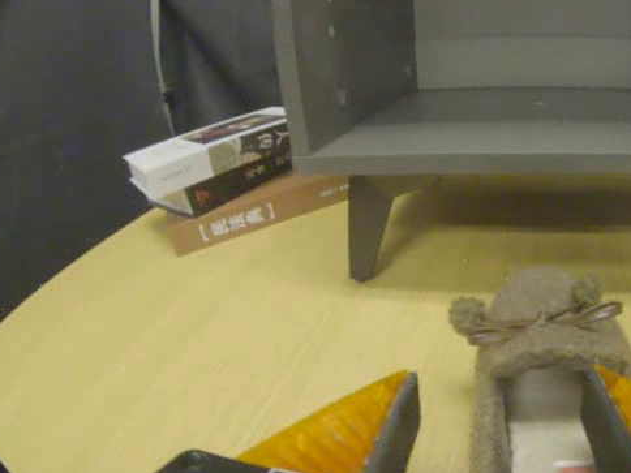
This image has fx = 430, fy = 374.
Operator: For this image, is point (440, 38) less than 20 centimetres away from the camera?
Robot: No.
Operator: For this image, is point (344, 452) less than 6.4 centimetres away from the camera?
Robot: No.
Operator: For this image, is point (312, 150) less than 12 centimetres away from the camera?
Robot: No.
